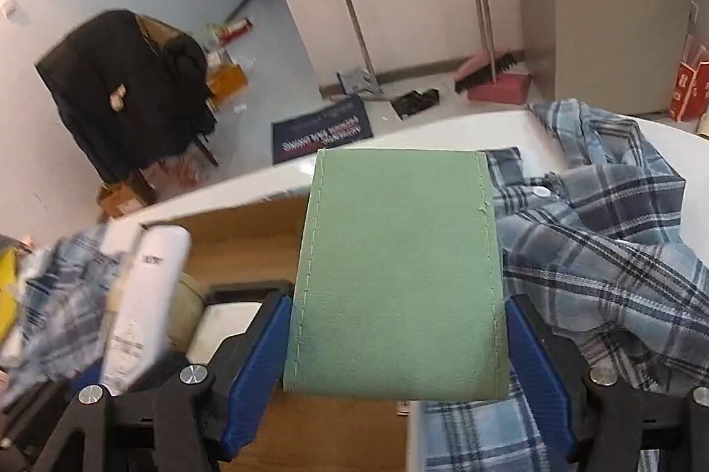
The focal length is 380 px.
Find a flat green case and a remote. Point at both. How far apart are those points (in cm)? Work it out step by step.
Flat green case: pixel (399, 264), depth ~ 12.5 cm
Remote: pixel (147, 311), depth ~ 15.6 cm
Difference in the image plane ~ 12.9 cm
Depth difference = 15.6 - 12.5 = 3.1 cm
Distance = sqrt(difference in the image plane**2 + depth difference**2) = sqrt(12.9**2 + 3.1**2) = 13.3 cm
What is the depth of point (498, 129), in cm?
32.4
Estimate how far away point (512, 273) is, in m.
0.215
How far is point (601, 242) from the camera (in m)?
0.198
